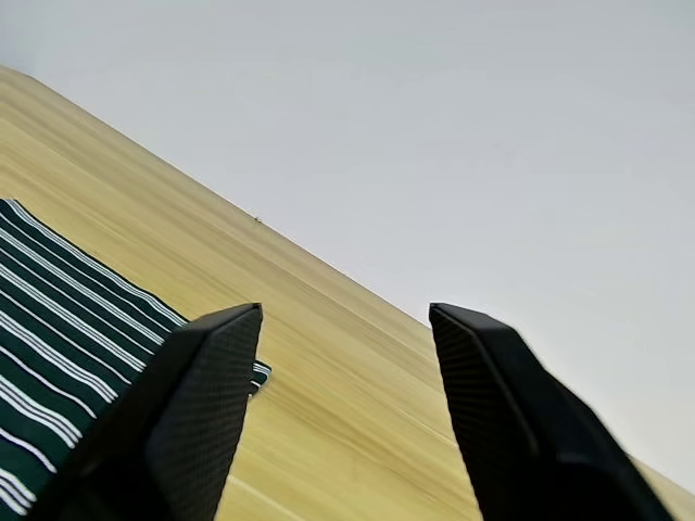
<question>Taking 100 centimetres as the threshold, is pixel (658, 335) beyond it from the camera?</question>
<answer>nope</answer>
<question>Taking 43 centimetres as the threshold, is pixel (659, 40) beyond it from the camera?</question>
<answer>yep</answer>
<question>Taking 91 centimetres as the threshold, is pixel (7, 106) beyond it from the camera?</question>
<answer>nope</answer>
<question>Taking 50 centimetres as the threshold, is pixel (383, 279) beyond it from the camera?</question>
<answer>yep</answer>
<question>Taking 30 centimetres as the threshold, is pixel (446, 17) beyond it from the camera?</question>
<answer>yep</answer>
